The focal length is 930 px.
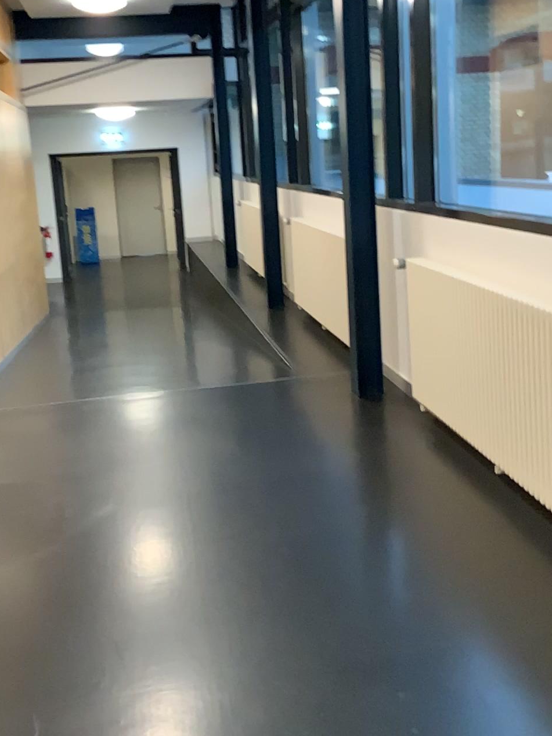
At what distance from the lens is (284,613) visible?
2.95 m

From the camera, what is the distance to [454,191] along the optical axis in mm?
4749

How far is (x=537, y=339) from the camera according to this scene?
3.24 metres

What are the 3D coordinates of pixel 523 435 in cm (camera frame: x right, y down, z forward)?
(93, 25, 349)

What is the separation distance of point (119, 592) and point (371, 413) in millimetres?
2073

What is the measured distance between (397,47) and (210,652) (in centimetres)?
342

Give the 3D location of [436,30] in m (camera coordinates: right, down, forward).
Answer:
(0.84, -1.75, 4.69)

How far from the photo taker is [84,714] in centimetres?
250

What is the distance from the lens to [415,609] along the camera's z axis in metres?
2.91

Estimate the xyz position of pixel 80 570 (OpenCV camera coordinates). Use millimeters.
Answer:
(-691, 711, 3341)

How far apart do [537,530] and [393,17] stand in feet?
9.48

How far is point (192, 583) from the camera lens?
3.19 metres

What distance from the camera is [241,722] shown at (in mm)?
2413

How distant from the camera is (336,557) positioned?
3311mm

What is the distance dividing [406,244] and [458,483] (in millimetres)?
1514

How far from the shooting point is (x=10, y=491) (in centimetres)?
415
